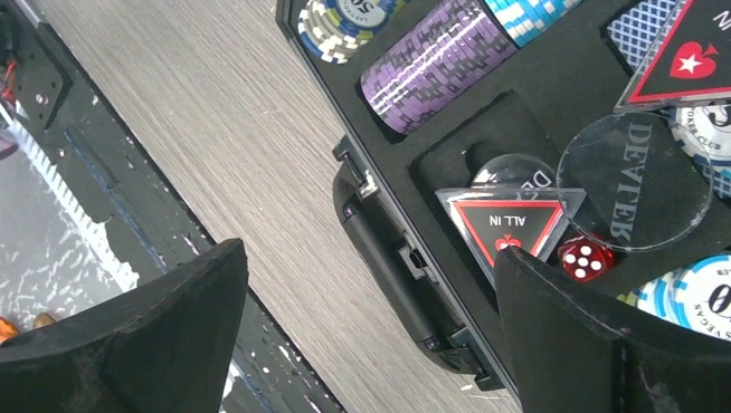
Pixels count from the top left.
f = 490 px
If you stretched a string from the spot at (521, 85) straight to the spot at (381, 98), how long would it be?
6.5 centimetres.

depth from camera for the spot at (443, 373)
32.1 centimetres.

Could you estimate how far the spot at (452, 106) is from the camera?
22.9 centimetres.

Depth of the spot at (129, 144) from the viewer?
43.2 centimetres.

